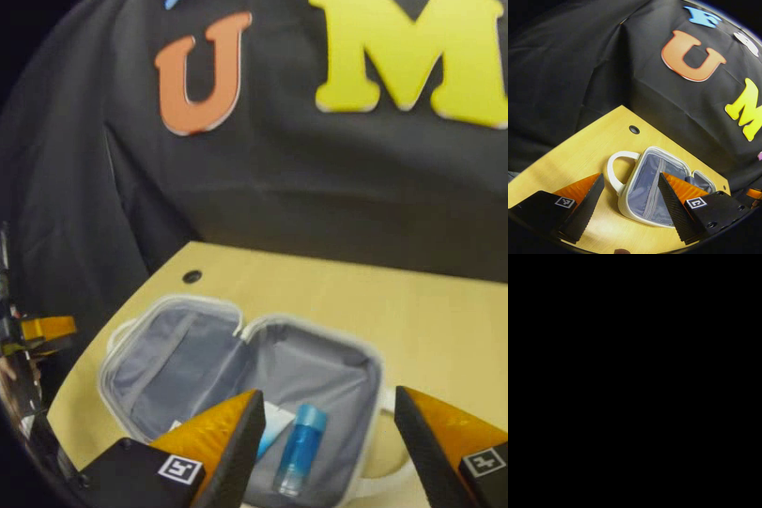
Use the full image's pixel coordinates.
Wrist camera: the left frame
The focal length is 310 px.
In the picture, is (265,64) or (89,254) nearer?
(265,64)

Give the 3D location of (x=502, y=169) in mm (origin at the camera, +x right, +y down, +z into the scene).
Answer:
(447, -202, 421)

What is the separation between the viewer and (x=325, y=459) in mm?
275

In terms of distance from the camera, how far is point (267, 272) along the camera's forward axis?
66.2 centimetres

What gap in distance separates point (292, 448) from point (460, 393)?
25.6 centimetres

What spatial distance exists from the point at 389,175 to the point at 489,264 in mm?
319

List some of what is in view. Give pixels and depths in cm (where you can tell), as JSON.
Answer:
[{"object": "small white suitcase", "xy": [166, 362]}, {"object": "blue bottle", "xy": [299, 448], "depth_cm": 28.2}, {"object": "white tube", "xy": [277, 420], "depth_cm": 33.3}, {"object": "wooden table", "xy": [476, 333], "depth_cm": 40.1}]

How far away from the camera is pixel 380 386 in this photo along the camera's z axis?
316 millimetres

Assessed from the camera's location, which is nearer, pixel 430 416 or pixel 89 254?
pixel 430 416

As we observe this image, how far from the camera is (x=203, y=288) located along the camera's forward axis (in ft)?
2.19

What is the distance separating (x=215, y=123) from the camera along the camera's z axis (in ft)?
1.95

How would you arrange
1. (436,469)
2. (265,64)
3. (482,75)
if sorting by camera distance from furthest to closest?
(265,64)
(482,75)
(436,469)

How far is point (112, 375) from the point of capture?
444 millimetres

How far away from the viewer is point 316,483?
24.7 cm

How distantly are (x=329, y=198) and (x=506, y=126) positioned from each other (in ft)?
1.30

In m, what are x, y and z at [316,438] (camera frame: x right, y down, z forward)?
(0.063, 0.243, 0.294)

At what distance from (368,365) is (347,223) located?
36.1cm

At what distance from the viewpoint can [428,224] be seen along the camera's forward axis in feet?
1.82
